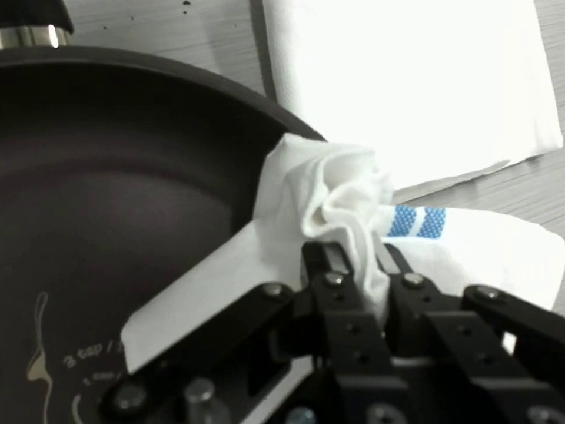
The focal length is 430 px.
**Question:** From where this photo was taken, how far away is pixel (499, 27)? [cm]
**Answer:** 29.9 cm

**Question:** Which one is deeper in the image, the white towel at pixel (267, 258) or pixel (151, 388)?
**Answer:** The white towel at pixel (267, 258)

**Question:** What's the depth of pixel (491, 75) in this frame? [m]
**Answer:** 0.293 m

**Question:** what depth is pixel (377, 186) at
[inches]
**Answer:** 6.5 in

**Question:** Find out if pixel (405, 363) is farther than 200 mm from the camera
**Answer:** No

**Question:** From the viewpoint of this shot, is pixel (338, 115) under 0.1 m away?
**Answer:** No

